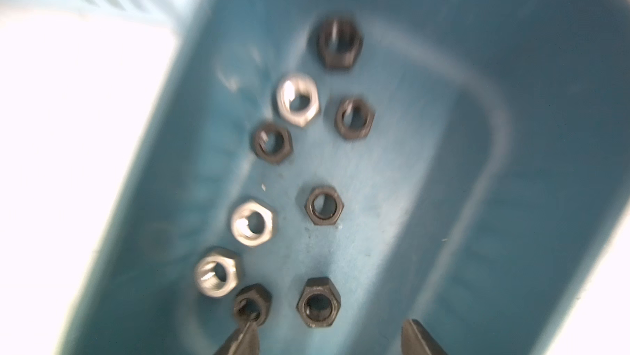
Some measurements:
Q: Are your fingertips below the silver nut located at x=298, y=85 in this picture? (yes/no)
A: yes
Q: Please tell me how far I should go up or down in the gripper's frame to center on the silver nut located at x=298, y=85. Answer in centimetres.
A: up 8.1
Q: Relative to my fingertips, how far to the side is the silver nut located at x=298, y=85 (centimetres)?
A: left 1.2
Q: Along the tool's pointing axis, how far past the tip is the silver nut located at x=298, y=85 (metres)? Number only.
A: 0.085
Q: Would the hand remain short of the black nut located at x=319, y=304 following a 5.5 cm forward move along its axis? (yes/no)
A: no
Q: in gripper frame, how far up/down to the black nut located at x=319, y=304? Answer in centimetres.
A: down 3.2
